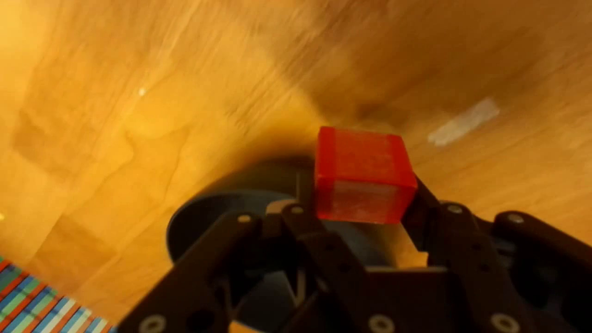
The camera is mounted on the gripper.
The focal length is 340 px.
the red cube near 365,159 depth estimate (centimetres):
15.7
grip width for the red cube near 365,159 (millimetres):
44
